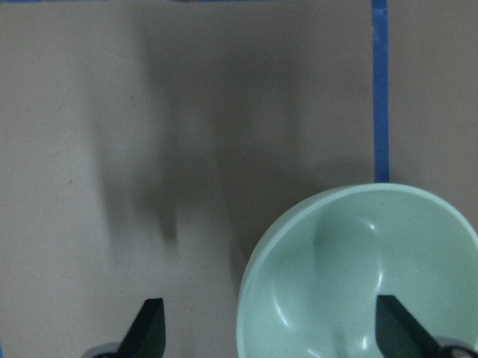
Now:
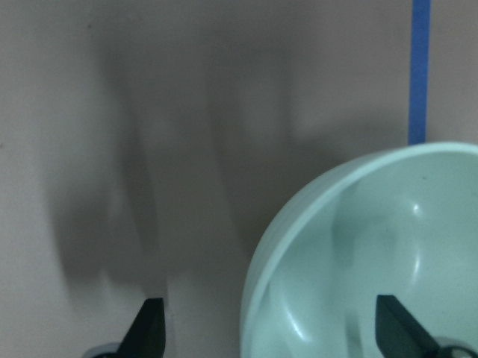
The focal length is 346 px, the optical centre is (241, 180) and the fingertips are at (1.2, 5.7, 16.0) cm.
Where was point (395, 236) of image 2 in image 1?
[365, 250]
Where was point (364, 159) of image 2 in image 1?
[338, 188]
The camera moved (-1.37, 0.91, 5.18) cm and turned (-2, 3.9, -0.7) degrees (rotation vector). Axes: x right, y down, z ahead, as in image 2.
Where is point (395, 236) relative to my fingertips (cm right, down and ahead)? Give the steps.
In image 1: (365, 250)
Lens distortion: small
With the camera's turn undone = (365, 250) rotated by (2, -3.9, 0.7) degrees = (338, 237)
Shift in x = 338 - 395 = -57 px
Pixels from centre = 338 - 241 = 97 px
Depth = (focal length * move right - pixels from centre * move ahead) / shift = (346 * (-1.37) - 97 * 5.18) / (-57) = (-474.02 - 502.46) / (-57) = -976.48 / (-57) = 17.1 cm
Right of the camera = (x - centre x) * depth / focal length = (395 - 241) * 17.1 / 346 = 7.6 cm
Down from the camera = (y - centre y) * depth / focal length = (236 - 180) * 17.1 / 346 = 2.8 cm
Offset = (right, down, depth) - fingertips = (7.6, 2.8, 17.1) - (1.2, 5.7, 16.0) = (6.4, -2.9, 1.1) cm
Would the fingertips close on that exact spot? no
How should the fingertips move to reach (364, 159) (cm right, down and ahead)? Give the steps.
In image 1: (338, 188)
Lens distortion: small
With the camera's turn undone = (338, 188) rotated by (2, -3.9, 0.7) degrees = (313, 177)
Shift in x = 313 - 364 = -51 px
Pixels from centre = 313 - 241 = 72 px
Depth = (focal length * move right - pixels from centre * move ahead) / shift = (346 * (-1.37) - 72 * 5.18) / (-51) = (-474.02 - 372.96) / (-51) = -846.98 / (-51) = 16.6 cm
Right of the camera = (x - centre x) * depth / focal length = (364 - 241) * 16.6 / 346 = 5.9 cm
Down from the camera = (y - centre y) * depth / focal length = (159 - 180) * 16.6 / 346 = -1.0 cm
Offset = (right, down, depth) - fingertips = (5.9, -1.0, 16.6) - (1.2, 5.7, 16.0) = (4.7, -6.7, 0.6) cm
Would the fingertips close on that exact spot? no
